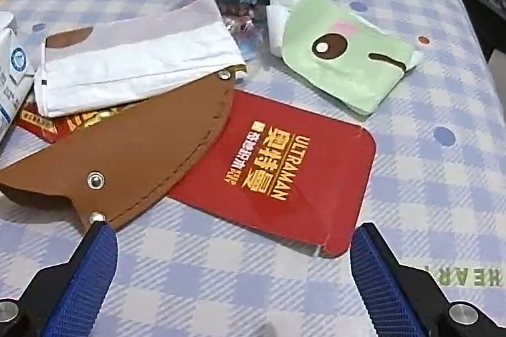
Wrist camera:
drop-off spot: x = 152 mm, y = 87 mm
**teleop here, will the red envelope @ <282, 167> fit between the pads at 5.4 inches open? Reply YES or NO.**
YES.

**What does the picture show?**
A gripper reaches over a checkered tablecloth holding a red Ultraman envelope, a brown leather-like sheath, a folded white item and a green pouch with a cartoon face.

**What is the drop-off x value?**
The drop-off x value is 152 mm.

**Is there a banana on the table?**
No, there isn't.

**When you look at this photo, can you tell me which of the two, the red envelope @ <282, 167> or the green pouch @ <335, 53>, is positioned farther away from the camera that took it? Tell me briefly.**
The green pouch.

**What's the range from the camera to the brown leather sheath @ <128, 154>? Tell me briefly.**
About 7.8 inches.

